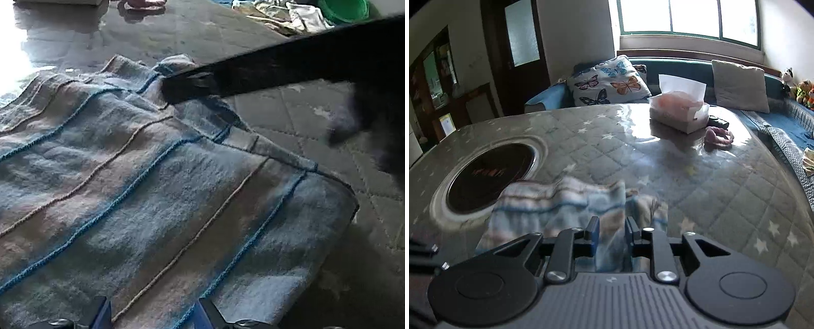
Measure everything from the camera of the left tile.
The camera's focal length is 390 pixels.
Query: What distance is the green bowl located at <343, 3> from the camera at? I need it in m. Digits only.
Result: 1.689
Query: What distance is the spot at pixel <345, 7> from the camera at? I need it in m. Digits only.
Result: 1.689
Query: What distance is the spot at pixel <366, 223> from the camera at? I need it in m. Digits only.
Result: 0.266
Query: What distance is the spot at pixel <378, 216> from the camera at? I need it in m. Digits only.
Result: 0.277
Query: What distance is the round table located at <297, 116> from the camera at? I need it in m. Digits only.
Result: 0.355
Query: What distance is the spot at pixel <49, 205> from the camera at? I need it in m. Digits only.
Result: 0.182
